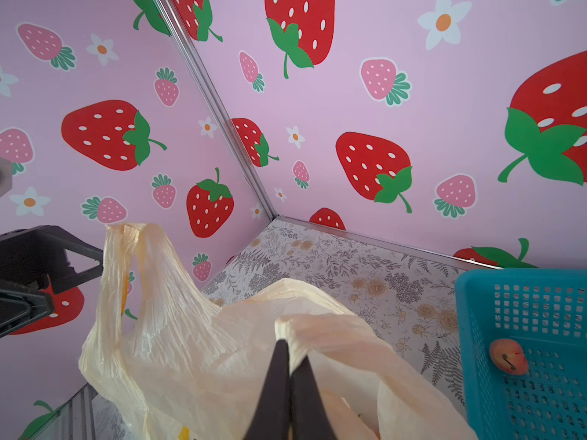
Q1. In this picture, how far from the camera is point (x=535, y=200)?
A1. 15.3 inches

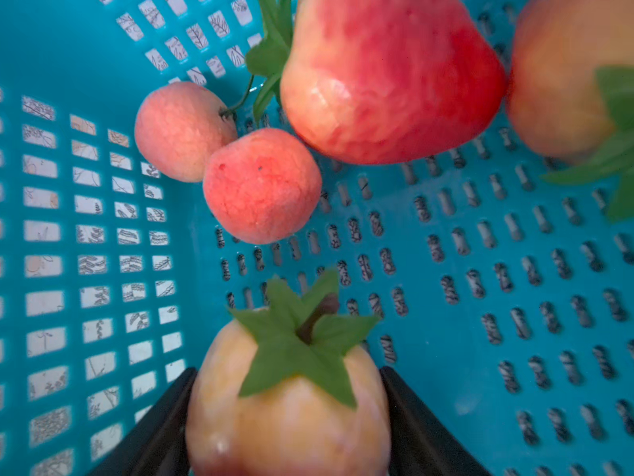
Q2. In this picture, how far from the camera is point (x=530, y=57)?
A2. 3.1 inches

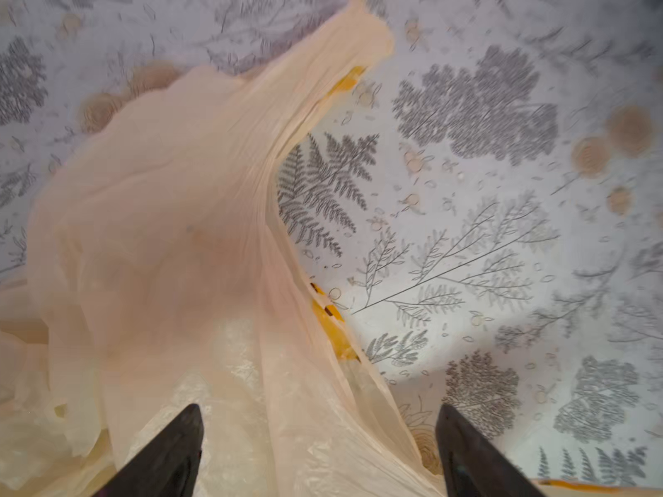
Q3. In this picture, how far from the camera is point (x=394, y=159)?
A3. 8.5 inches

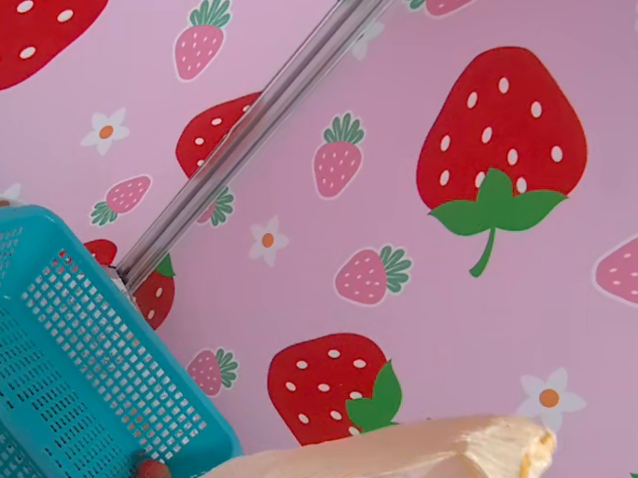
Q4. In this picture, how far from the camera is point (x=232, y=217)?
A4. 36.3 inches

